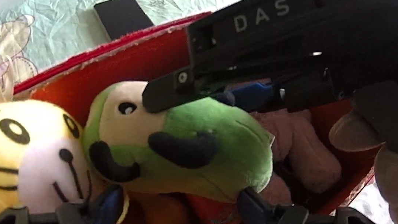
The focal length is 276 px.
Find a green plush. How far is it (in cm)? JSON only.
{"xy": [210, 143], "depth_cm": 14.8}
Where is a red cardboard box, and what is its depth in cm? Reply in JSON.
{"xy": [117, 55], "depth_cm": 20.9}
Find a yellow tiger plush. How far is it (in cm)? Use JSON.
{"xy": [25, 158], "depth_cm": 12.6}
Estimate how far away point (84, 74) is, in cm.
20.2
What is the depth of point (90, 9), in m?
0.44
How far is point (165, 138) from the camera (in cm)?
14.4
